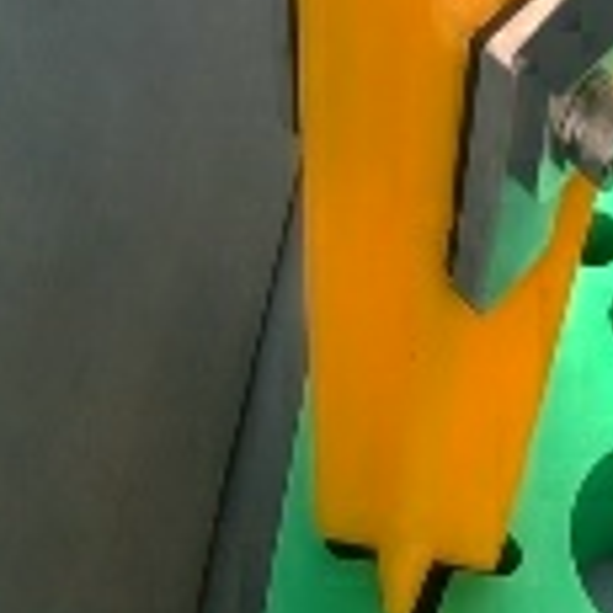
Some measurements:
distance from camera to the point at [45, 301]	290 mm.
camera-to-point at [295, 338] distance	353 mm.
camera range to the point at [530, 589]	228 mm.
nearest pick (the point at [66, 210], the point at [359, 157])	The point at [359, 157].
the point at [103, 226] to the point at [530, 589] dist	182 mm.
